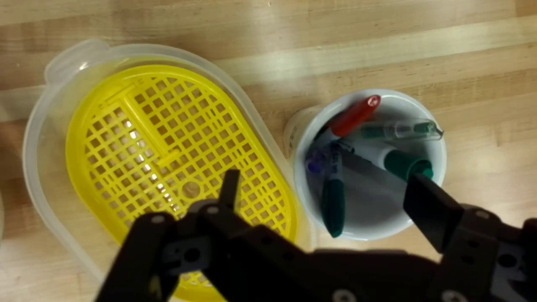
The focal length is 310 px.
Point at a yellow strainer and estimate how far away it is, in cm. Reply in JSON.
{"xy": [161, 133], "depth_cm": 27.9}
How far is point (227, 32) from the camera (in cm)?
28.1
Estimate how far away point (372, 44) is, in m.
0.30
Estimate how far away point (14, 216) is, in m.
0.29
